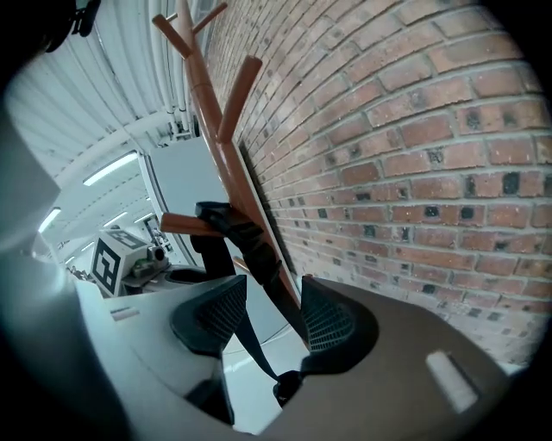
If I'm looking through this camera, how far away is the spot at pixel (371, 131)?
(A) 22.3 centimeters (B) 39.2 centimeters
(A) 22.3 centimeters

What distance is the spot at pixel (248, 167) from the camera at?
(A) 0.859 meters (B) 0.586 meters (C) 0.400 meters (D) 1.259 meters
(A) 0.859 meters

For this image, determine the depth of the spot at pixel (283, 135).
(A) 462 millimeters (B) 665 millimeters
(A) 462 millimeters

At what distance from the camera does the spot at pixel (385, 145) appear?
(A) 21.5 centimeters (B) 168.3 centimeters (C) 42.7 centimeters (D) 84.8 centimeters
(A) 21.5 centimeters

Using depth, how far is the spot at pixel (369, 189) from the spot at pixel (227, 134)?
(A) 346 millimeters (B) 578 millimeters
(A) 346 millimeters

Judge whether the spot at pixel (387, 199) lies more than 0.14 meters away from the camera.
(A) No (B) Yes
(B) Yes

